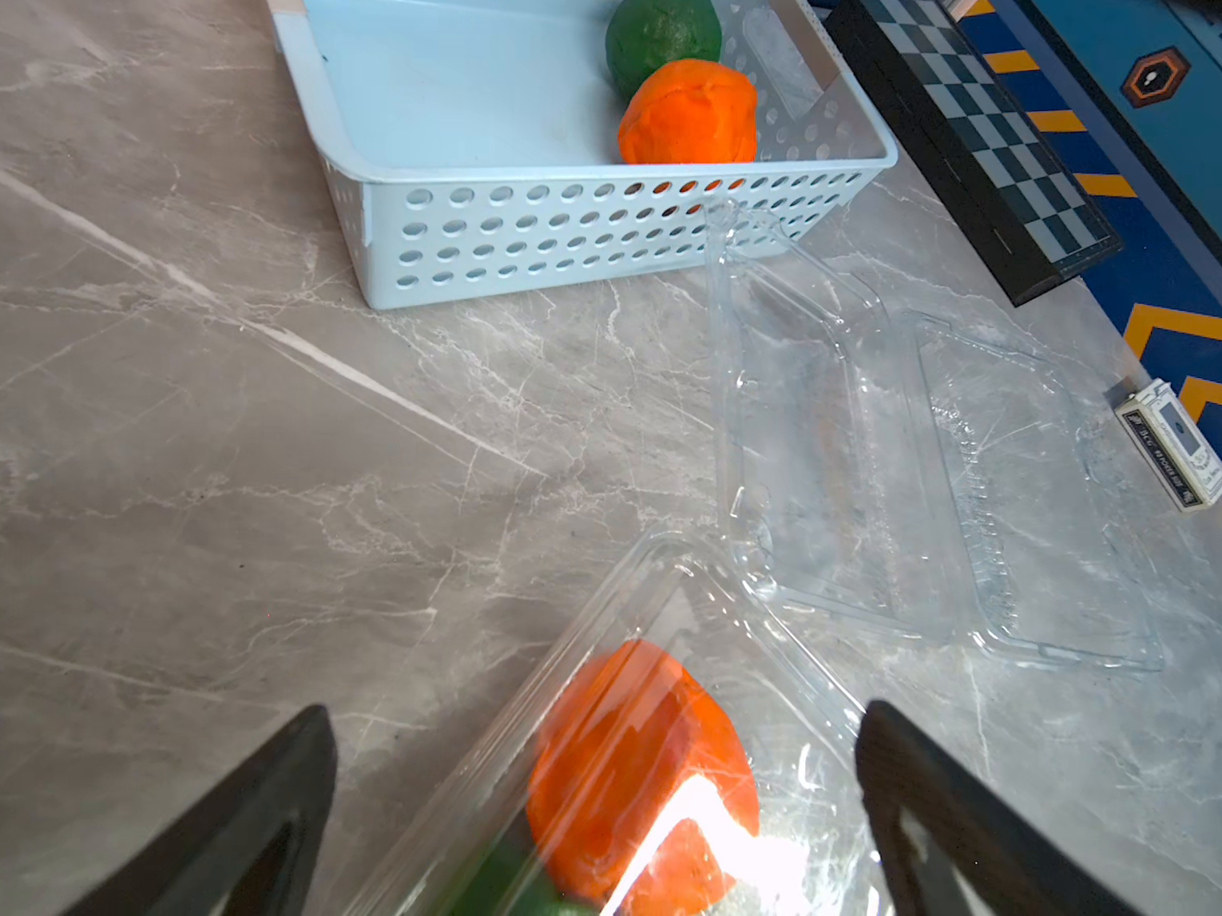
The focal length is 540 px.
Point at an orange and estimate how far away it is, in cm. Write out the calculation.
Position in the image: (689, 119)
Endpoints: (626, 111), (755, 111)
Apparent size = 755 - 626 = 129 px
Actual size: about 6.9 cm
Depth = focal length * actual size / apparent size = 540 * 6.9 / 129 = 28.9 cm
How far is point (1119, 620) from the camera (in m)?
0.352
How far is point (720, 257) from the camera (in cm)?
31.9
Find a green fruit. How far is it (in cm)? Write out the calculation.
Position in the image: (662, 29)
Endpoints: (606, 52), (712, 7)
Apparent size = sqrt((712 - 606)^2 + (52 - 7)^2) = 115 px
Actual size: about 6.6 cm
Depth = focal length * actual size / apparent size = 540 * 6.6 / 115 = 31.0 cm
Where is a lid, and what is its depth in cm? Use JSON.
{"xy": [656, 784], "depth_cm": 15.6}
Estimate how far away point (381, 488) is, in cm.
20.8
